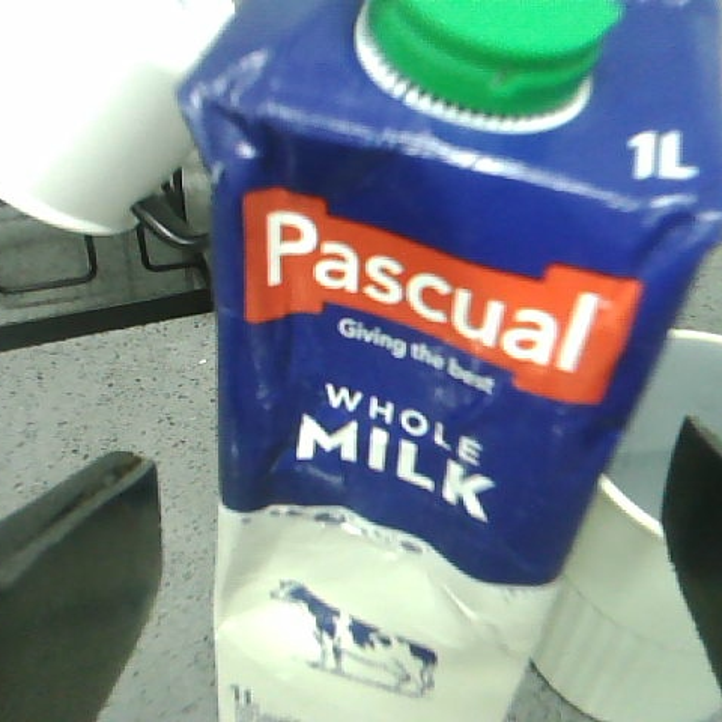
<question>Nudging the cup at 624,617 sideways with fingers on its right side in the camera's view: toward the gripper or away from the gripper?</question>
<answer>Toward the gripper</answer>
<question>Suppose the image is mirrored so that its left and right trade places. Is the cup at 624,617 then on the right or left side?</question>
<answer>Left</answer>
